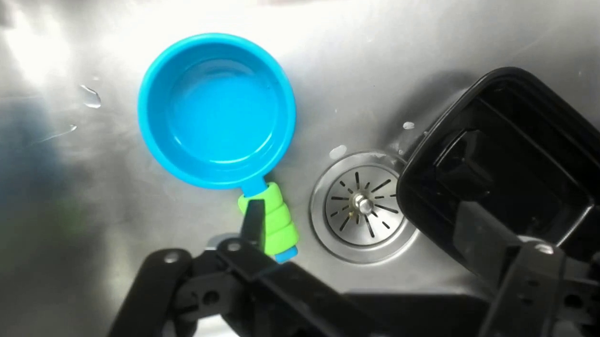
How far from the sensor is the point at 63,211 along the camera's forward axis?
0.308 m

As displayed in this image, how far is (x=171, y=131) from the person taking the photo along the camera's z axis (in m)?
0.293

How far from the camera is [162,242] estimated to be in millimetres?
326

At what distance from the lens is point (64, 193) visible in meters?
0.304

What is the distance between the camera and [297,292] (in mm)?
86

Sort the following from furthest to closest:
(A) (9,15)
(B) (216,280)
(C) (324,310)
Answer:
(A) (9,15) > (B) (216,280) > (C) (324,310)

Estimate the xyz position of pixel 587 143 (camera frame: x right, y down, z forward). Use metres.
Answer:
(0.234, -0.020, 0.288)

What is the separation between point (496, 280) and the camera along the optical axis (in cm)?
13.1

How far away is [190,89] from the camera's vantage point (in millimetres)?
289

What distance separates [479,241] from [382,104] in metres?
0.195

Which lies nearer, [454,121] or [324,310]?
[324,310]

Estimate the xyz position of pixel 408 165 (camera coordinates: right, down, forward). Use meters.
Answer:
(0.094, -0.003, 0.305)

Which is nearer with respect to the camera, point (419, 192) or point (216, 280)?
point (216, 280)

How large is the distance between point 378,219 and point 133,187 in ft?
0.749

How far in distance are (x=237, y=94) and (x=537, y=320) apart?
0.260 metres

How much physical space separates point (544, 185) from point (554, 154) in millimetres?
34

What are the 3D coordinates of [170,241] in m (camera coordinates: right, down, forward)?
(-0.121, 0.068, 0.327)

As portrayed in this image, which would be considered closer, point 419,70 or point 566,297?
point 566,297

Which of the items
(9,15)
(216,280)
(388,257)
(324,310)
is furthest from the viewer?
(388,257)

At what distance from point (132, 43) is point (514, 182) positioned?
361mm

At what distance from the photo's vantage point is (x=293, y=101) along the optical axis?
27.0cm

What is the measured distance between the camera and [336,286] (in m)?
0.356

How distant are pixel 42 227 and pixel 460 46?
401mm
